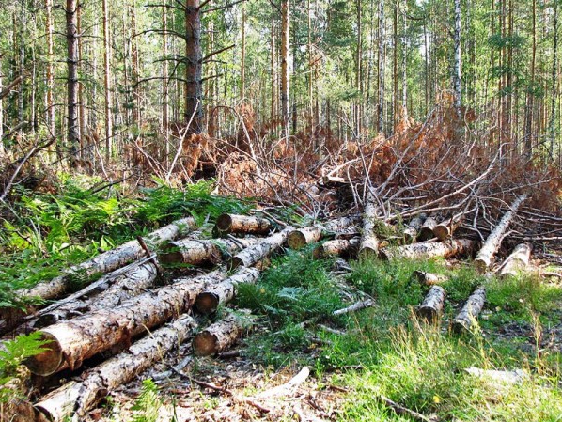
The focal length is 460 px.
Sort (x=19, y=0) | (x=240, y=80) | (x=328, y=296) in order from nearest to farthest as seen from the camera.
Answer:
1. (x=328, y=296)
2. (x=19, y=0)
3. (x=240, y=80)

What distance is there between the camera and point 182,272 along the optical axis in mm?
5206

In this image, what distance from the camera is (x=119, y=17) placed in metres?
23.5

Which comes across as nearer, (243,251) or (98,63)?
(243,251)

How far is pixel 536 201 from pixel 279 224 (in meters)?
6.13

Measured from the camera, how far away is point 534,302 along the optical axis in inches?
199

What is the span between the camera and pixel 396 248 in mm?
6456

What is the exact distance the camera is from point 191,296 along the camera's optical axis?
4351mm

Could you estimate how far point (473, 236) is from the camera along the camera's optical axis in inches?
323

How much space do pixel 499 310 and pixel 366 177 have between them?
3.68m

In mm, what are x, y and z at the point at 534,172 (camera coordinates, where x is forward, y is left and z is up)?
(10892, -6040, 919)

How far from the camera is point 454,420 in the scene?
2.65m

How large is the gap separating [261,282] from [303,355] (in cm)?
149

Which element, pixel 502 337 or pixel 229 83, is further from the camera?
pixel 229 83

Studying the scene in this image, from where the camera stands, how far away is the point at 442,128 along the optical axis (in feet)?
34.3

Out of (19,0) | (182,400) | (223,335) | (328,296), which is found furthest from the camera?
(19,0)

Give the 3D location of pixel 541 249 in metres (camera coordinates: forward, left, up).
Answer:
(8.28, -4.73, -0.70)

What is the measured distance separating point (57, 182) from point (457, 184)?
7.11 metres

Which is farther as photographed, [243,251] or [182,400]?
[243,251]

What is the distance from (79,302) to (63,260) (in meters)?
0.81

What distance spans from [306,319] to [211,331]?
101 centimetres

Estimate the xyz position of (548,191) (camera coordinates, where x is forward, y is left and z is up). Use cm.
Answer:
(982, -575, 42)

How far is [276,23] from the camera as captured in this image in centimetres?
3042
